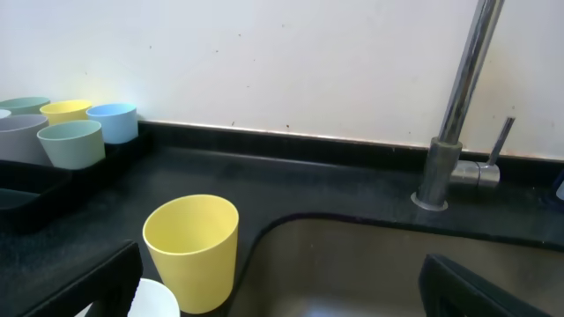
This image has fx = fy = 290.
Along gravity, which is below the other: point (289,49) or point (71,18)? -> point (289,49)
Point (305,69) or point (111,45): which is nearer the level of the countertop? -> point (305,69)
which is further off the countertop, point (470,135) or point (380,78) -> point (380,78)
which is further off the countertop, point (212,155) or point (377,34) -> point (377,34)
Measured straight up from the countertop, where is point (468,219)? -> approximately 0.000 m
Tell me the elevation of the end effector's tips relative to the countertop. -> approximately 0.169 m
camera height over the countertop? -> approximately 0.242 m
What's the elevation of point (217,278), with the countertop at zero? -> approximately 0.045 m
